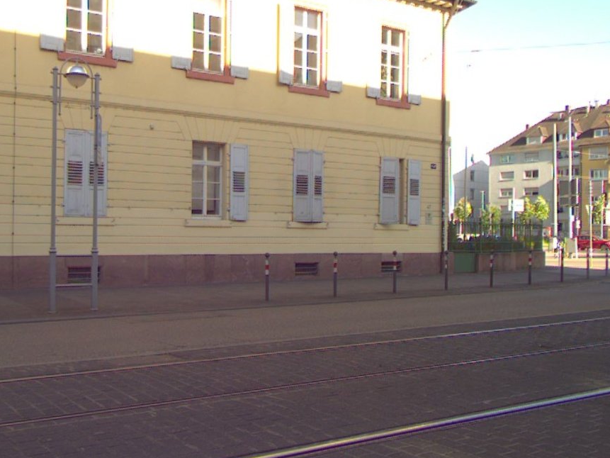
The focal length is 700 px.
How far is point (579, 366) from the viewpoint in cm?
770

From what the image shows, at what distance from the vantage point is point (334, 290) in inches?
672

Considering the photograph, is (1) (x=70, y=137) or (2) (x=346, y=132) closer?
(1) (x=70, y=137)

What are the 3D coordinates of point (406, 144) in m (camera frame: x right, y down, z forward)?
(3.21, -2.63, 23.69)

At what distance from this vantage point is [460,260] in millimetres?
25627

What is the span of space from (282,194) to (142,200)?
14.8 feet

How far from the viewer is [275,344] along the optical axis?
8.59 metres

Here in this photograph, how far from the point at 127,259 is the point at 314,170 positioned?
6.52 meters

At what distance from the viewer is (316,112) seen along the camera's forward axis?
69.2ft

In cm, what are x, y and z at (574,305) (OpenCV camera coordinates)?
(497, 139, 1418)

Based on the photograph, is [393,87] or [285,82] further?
[393,87]

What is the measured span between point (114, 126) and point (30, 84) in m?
2.31

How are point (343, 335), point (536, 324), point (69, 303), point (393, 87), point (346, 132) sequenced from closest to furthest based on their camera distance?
point (343, 335) → point (536, 324) → point (69, 303) → point (346, 132) → point (393, 87)

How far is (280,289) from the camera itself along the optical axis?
1673 cm

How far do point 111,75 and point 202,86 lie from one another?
2666mm

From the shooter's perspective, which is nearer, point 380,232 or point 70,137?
point 70,137

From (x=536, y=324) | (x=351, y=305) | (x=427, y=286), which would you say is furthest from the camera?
(x=427, y=286)

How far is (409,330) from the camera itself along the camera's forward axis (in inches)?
406

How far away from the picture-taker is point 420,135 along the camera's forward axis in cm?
2406

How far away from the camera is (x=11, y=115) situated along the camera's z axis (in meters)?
15.1

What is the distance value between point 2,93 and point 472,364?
12046 mm

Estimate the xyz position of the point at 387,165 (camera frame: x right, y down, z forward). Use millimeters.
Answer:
(2514, -1922, 22810)

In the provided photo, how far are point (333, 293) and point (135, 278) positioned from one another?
16.4ft
